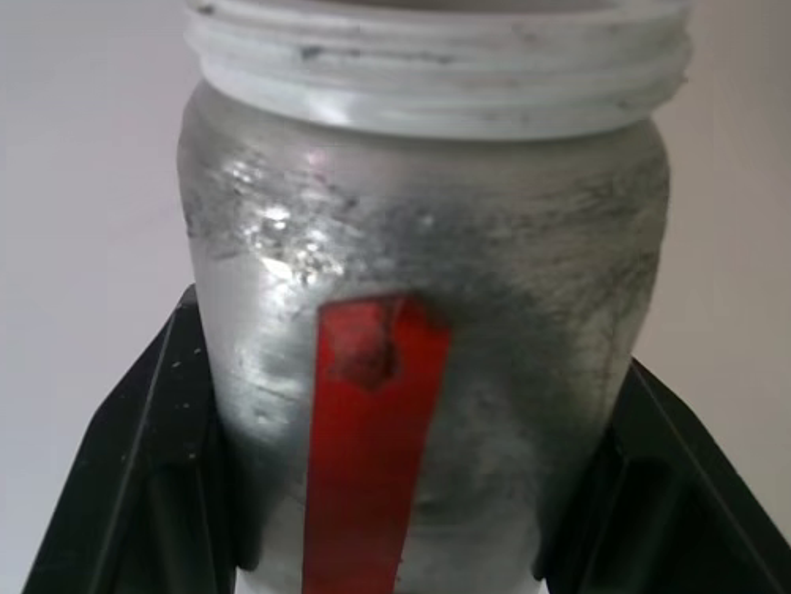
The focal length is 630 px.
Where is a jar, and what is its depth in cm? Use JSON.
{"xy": [422, 342], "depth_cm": 5.3}
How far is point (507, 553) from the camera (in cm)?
6.6
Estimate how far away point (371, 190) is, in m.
0.051
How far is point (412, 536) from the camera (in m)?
0.061
